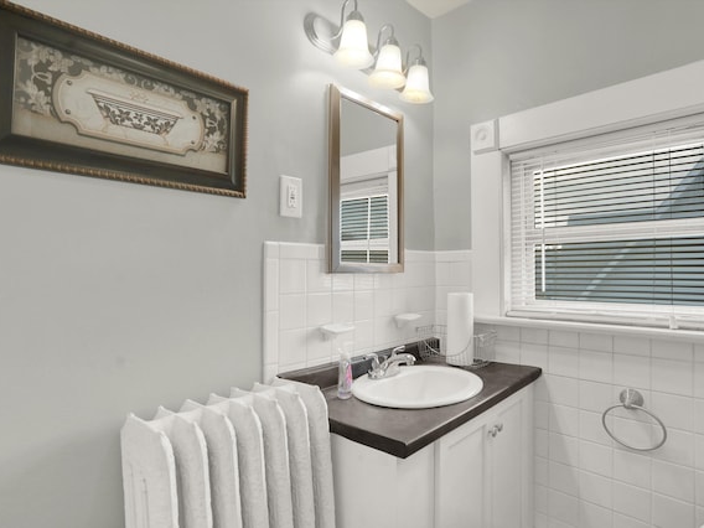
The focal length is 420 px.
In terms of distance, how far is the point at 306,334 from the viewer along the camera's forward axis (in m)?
1.56

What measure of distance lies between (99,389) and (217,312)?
36 cm

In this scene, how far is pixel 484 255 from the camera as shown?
1988mm

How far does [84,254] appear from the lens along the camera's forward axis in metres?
1.07

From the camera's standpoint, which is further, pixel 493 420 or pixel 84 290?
pixel 493 420

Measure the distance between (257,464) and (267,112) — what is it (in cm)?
111

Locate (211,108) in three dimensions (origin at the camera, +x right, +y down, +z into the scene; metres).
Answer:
(-0.43, -0.48, 1.32)

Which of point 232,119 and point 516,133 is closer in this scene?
point 232,119

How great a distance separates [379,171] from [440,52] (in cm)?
87

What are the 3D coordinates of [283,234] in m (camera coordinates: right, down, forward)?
(-0.24, -0.10, 1.50)

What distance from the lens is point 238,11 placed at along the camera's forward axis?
4.59 ft

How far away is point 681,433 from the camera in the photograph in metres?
1.52

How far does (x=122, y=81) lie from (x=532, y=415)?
1973 mm

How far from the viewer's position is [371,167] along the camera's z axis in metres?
1.84

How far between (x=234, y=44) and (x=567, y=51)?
1.40 meters

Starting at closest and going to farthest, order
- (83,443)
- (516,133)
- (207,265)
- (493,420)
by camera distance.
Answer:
(83,443) → (207,265) → (493,420) → (516,133)

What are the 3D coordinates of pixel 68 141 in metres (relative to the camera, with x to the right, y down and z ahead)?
(-0.69, -0.30, 1.05)

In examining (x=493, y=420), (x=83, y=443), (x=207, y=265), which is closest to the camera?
(x=83, y=443)

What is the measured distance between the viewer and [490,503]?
4.92ft

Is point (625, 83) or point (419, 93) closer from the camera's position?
point (625, 83)

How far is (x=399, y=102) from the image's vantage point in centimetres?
204

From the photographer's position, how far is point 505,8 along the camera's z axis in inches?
78.5

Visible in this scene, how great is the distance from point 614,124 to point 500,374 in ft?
3.65
